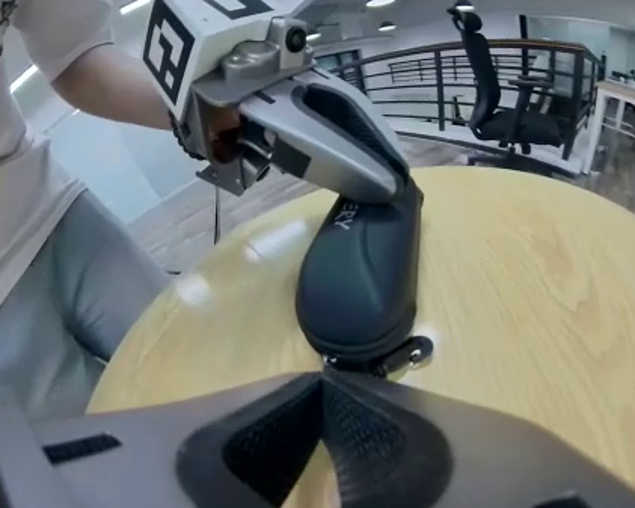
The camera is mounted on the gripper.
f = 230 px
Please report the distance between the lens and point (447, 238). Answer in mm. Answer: 181 millimetres
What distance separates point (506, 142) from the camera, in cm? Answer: 113.4 centimetres
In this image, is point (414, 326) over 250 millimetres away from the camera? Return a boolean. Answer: False
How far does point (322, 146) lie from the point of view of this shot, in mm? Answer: 119 millimetres
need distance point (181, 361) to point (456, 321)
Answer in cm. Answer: 21.3 centimetres
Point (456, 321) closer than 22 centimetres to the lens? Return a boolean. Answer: True
